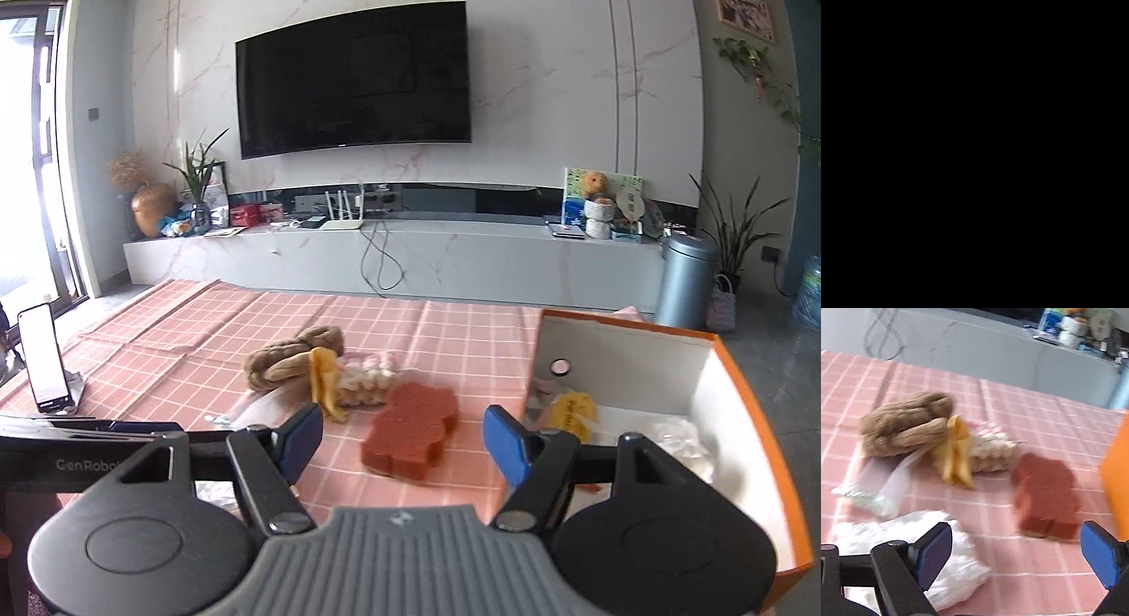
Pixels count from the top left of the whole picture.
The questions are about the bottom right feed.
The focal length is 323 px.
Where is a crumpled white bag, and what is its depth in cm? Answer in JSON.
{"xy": [963, 565], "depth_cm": 25.3}
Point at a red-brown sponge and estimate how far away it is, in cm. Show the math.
Location: (1045, 498)
Edges: (1013, 497), (1078, 497)
Span in the image = 1078 − 1013 = 65 px
Real span ≈ 7.4 cm
Depth = focal length × real span / span in the image = 323 × 7.4 / 65 = 36.8 cm
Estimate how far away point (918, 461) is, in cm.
37.2
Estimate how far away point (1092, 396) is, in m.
1.813
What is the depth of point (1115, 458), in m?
0.445
